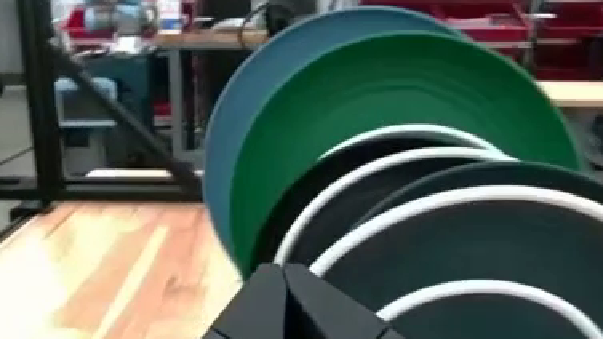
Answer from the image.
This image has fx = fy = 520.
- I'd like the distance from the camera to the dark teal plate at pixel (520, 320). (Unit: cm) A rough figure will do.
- 23 centimeters.
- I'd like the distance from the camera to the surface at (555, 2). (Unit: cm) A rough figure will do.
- 387 centimeters.
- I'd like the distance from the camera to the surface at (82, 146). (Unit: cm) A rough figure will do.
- 257 centimeters.
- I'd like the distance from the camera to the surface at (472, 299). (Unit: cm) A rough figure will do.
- 23 centimeters.
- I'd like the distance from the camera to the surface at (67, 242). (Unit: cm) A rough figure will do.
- 60 centimeters.
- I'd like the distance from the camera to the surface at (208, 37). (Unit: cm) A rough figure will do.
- 240 centimeters.
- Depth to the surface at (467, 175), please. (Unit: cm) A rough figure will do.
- 23 centimeters.
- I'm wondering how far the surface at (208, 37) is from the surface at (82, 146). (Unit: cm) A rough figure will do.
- 88 centimeters.
